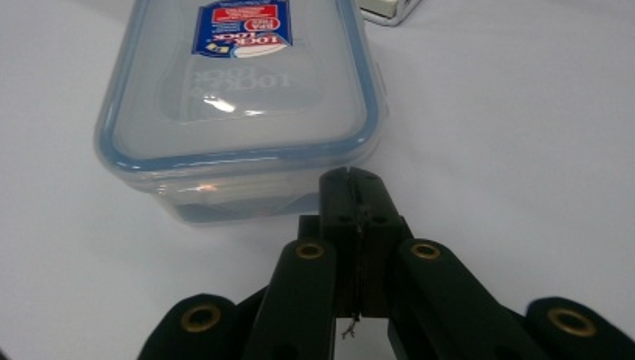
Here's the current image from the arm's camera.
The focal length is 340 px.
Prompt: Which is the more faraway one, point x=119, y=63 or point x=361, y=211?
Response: Point x=119, y=63

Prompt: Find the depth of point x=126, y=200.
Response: 6.0 inches

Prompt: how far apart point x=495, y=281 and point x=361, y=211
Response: 3.3 inches

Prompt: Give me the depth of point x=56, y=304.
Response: 5.0 inches

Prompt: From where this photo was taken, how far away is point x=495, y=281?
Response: 5.2 inches

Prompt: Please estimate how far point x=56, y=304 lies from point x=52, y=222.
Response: 1.5 inches

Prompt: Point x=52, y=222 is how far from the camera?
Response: 5.8 inches

